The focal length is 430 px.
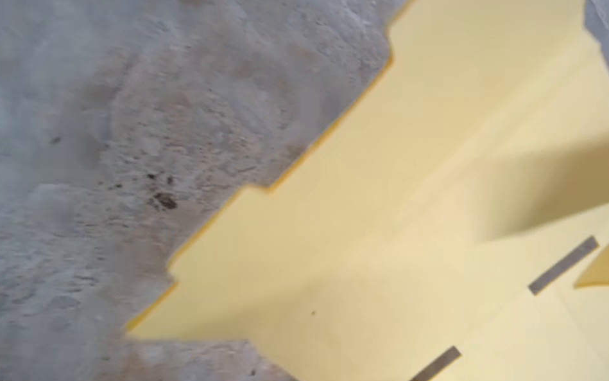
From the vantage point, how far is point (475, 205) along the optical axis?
98 millimetres

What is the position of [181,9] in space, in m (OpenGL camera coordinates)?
(-0.037, 0.050, -0.150)

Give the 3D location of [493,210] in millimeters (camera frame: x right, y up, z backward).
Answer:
(45, -5, -100)

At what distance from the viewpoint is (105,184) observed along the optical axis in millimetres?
126

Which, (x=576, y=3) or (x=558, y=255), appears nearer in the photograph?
(x=576, y=3)

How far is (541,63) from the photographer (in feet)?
0.277

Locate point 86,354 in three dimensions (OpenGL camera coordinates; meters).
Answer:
(-0.056, -0.040, -0.111)

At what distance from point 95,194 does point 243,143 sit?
45 mm

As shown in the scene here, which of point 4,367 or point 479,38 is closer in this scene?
point 479,38

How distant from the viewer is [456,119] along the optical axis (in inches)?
3.28

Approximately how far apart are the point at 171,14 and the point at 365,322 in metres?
0.106

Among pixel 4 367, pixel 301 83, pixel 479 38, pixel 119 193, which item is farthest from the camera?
pixel 301 83

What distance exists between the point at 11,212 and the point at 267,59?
87 mm

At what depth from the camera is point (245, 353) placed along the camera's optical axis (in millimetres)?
126

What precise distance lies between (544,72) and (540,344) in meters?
0.072

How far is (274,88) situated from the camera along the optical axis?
0.155 meters

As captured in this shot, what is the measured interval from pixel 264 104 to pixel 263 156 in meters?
0.017

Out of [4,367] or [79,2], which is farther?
[79,2]

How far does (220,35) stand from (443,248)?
9.7 centimetres

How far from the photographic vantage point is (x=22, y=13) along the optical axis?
0.131m

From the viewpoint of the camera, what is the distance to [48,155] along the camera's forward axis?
12.3 cm

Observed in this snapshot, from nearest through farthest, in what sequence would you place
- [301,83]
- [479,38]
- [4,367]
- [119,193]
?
[479,38]
[4,367]
[119,193]
[301,83]

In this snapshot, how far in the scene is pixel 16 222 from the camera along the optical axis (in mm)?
115
